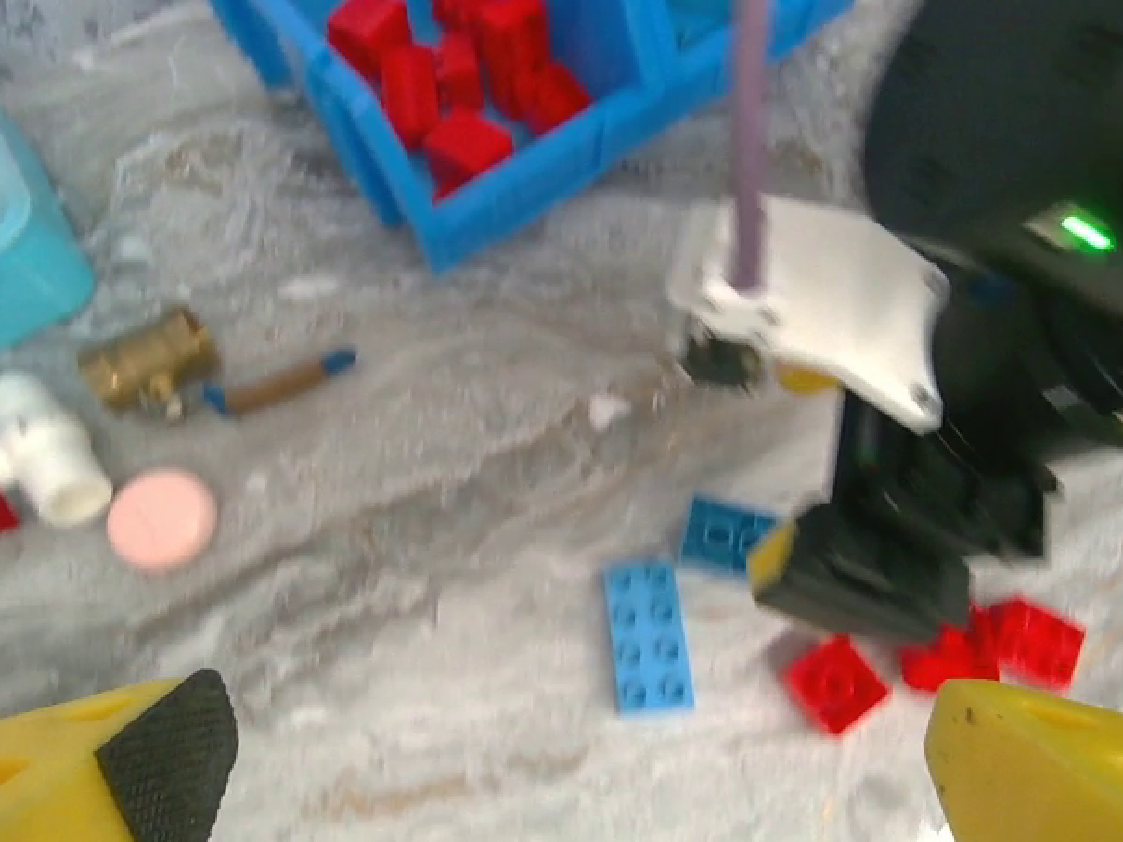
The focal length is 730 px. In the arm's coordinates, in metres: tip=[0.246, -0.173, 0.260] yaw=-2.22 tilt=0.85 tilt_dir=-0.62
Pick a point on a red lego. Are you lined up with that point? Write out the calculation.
Red lego: pixel (832, 681)
Going straight down, the gripper lands at: (590, 743)
Offset right in the image ≈ 0.104 m
Offset up in the image ≈ 0.024 m
Image right, in the arm's axes = (cos(yaw), sin(yaw)) = (cos(-2.22), sin(-2.22)) = (-0.605, -0.797)
Image up, in the arm's axes = (-sin(yaw), cos(yaw)) = (0.797, -0.605)
Move = offset right × image right + offset up × image up = 0.104 × (-0.605, -0.797) + 0.024 × (0.797, -0.605) = (-0.044, -0.097) m
New position = tip + move = (0.246, -0.173) + (-0.044, -0.097) = (0.202, -0.270) m
Distance to move = √((-0.044)² + (-0.097)²) = 0.107 m
Lined up (within 0.02 m)? 0.107 ≥ 0.02, so no
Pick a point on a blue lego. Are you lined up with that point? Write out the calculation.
Blue lego: pixel (654, 685)
Going straight down, the gripper lands at: (590, 743)
Offset right in the image ≈ 0.028 m
Offset up in the image ≈ 0.023 m
Image right, in the arm's axes = (cos(yaw), sin(yaw)) = (cos(-2.22), sin(-2.22)) = (-0.605, -0.797)
Image up, in the arm's axes = (-sin(yaw), cos(yaw)) = (0.797, -0.605)
Move = offset right × image right + offset up × image up = 0.028 × (-0.605, -0.797) + 0.023 × (0.797, -0.605) = (0.001, -0.036) m
New position = tip + move = (0.246, -0.173) + (0.001, -0.036) = (0.247, -0.209) m
Distance to move = √(0.001² + (-0.036)²) = 0.036 m
Lined up (within 0.02 m)? 0.036 ≥ 0.02, so no
